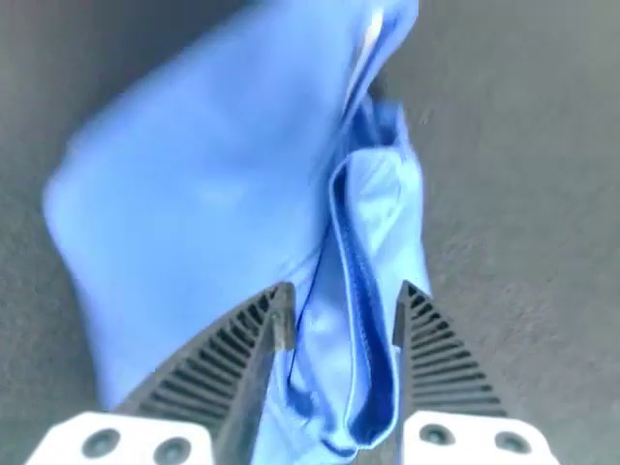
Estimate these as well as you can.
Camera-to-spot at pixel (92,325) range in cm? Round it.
roughly 22 centimetres
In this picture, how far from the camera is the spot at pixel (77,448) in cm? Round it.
roughly 7 centimetres
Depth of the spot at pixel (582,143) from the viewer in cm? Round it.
roughly 24 centimetres
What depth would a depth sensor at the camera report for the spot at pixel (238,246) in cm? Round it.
roughly 21 centimetres
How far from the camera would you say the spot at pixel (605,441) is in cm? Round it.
roughly 24 centimetres
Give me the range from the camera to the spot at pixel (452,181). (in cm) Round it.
roughly 23 centimetres
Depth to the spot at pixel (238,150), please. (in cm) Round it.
roughly 21 centimetres
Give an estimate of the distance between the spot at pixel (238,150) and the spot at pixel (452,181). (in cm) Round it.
roughly 11 centimetres
